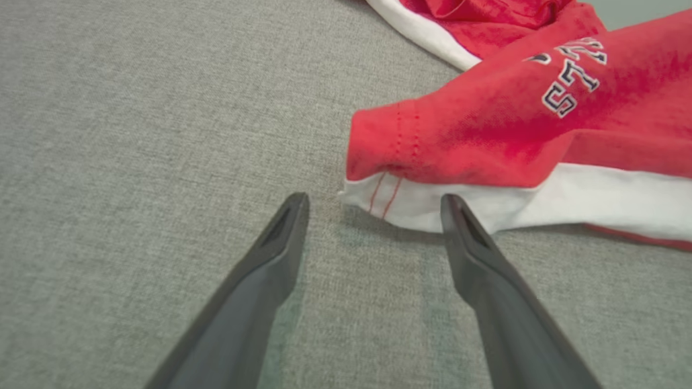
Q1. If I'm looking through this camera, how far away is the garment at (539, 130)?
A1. 11.6 cm

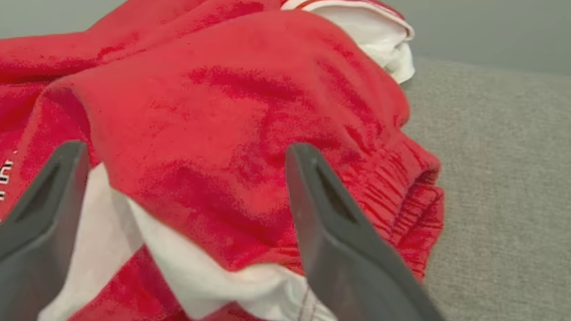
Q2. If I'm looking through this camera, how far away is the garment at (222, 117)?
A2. 13.8 cm

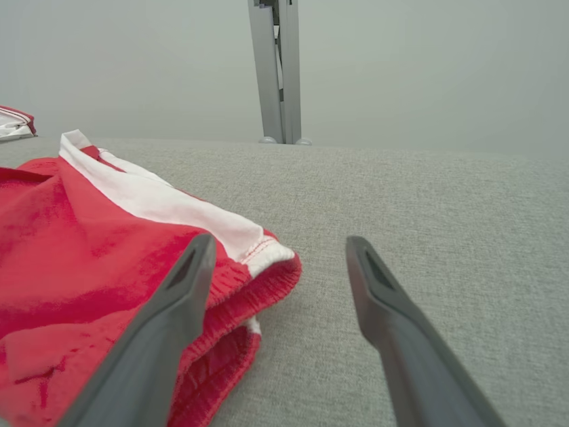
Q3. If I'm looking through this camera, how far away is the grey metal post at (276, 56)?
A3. 58.5 cm

